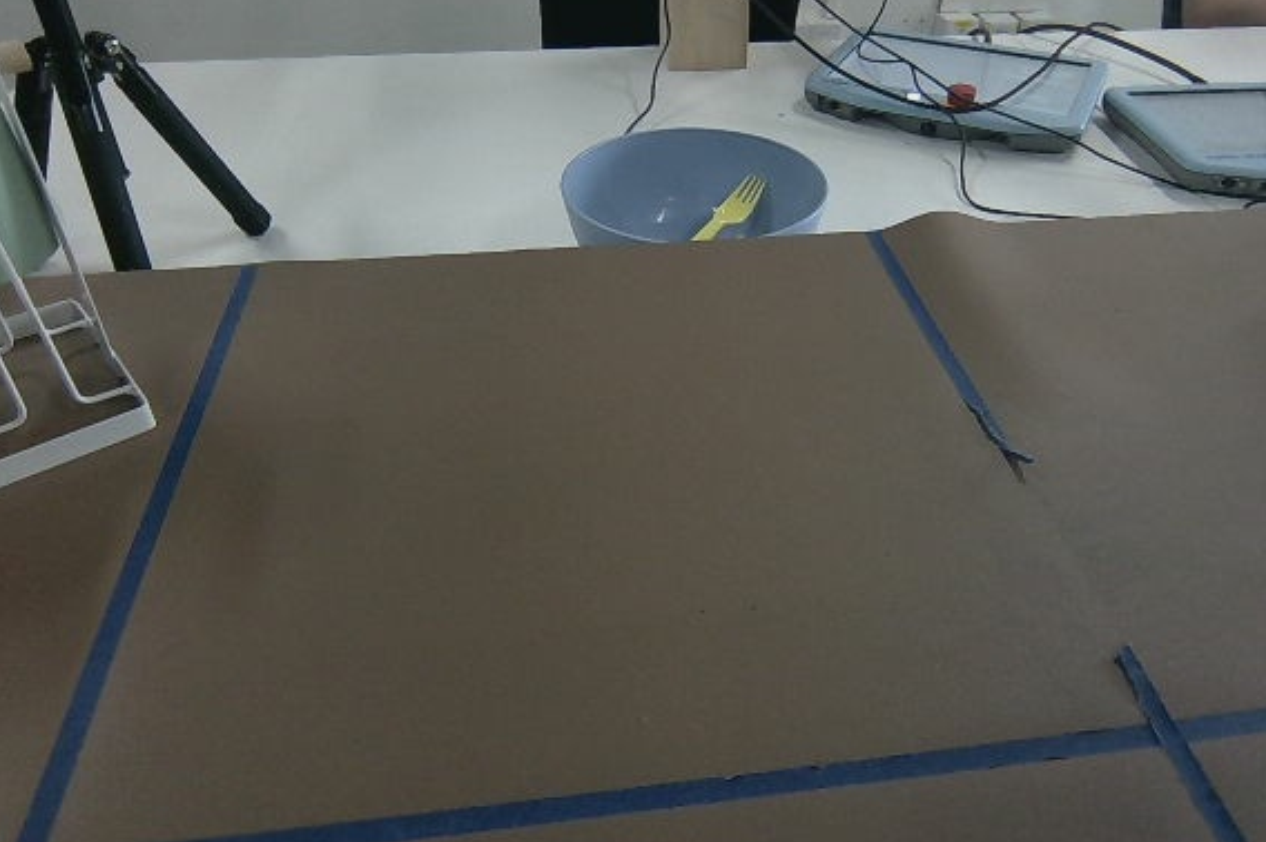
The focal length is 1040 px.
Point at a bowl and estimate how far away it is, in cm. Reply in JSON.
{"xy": [643, 185], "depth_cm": 81.5}
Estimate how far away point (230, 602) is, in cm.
42.7
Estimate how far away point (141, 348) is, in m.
0.57
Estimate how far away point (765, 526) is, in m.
0.47
